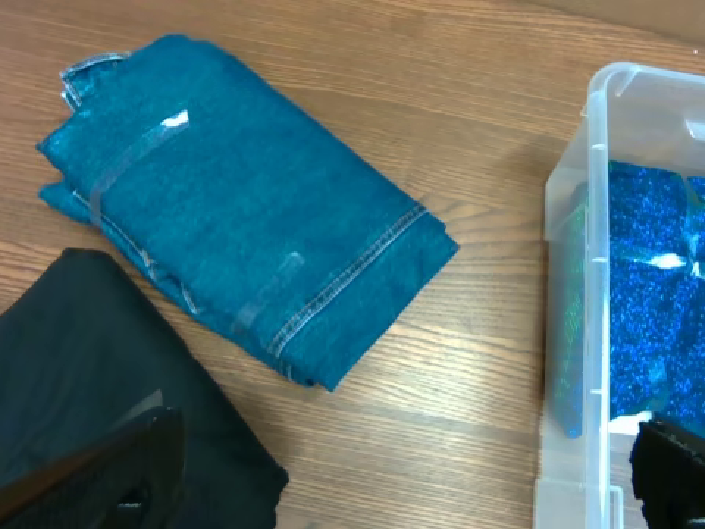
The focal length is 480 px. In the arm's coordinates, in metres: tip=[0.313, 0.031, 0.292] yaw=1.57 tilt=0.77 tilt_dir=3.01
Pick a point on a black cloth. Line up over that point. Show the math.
Black cloth: pixel (80, 359)
Where the gripper would land: (365, 421)
Offset right in the picture ≈ -0.199 m
Offset up in the picture ≈ 0.039 m
Picture right, in the arm's axes = (cos(yaw), sin(yaw)) = (cos(1.57), sin(1.57)) = (0.001, 1.000)
Picture up, in the arm's axes = (-sin(yaw), cos(yaw)) = (-1.000, 0.001)
Move = offset right × picture right + offset up × picture up = -0.199 × (0.001, 1.000) + 0.039 × (-1.000, 0.001) = (-0.039, -0.199) m
Target = tip + move = (0.313, 0.031) + (-0.039, -0.199) = (0.274, -0.168) m
Distance to move = √((-0.039)² + (-0.199)²) = 0.203 m
Lined up to begin with (within 0.02 m)? 0.203 ≥ 0.02, so no
